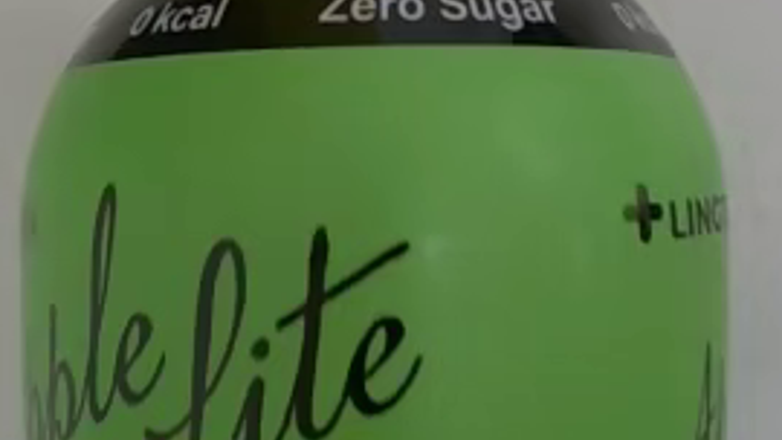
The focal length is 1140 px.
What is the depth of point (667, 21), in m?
0.140
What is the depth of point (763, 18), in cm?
14.0
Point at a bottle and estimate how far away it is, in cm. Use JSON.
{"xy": [375, 325], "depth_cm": 7.7}
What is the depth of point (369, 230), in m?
0.078
